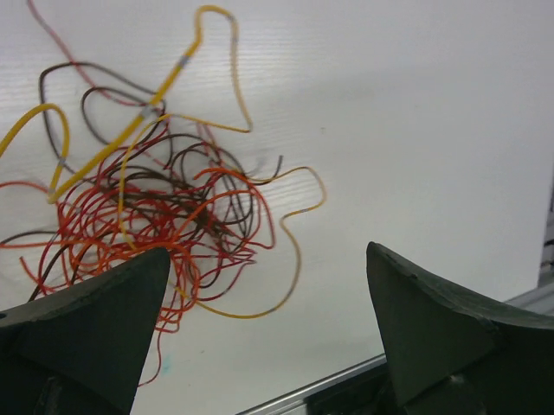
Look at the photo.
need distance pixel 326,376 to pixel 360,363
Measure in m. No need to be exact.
0.04 m.
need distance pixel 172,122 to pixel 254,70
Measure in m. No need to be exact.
0.07 m.
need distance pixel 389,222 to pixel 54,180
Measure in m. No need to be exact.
0.27 m.
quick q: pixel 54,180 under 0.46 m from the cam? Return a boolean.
True
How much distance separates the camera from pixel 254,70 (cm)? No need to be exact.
24 cm.
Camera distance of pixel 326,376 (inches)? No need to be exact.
14 in.
